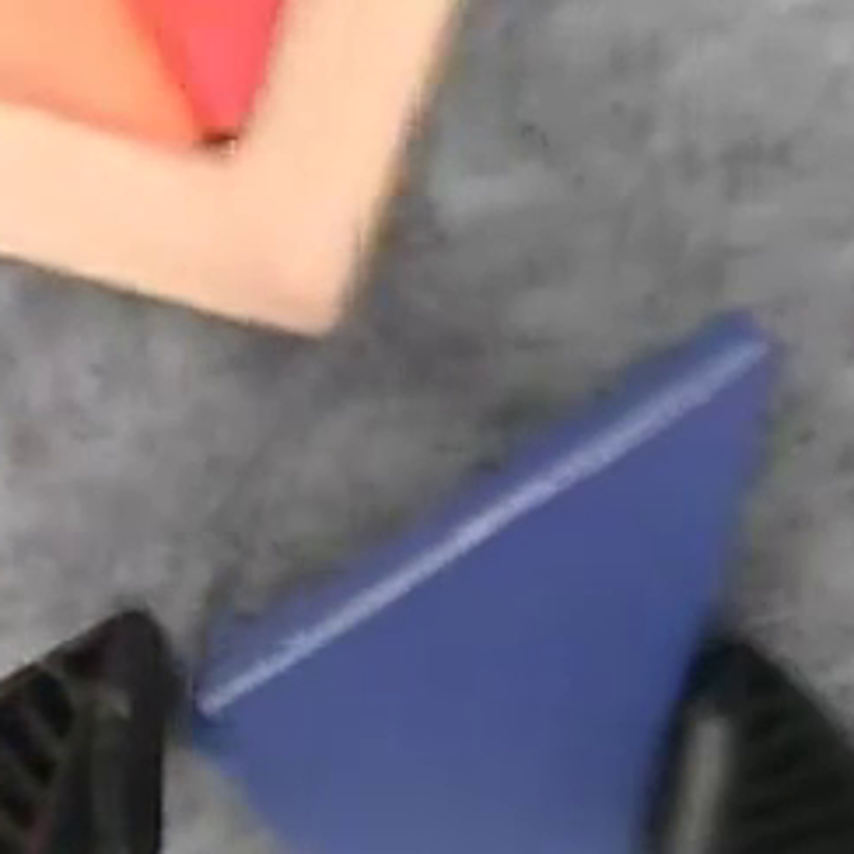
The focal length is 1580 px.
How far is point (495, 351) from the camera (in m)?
0.112
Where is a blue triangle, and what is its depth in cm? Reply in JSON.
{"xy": [439, 719], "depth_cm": 11.7}
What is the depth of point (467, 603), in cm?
11.2
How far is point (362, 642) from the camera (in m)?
0.115
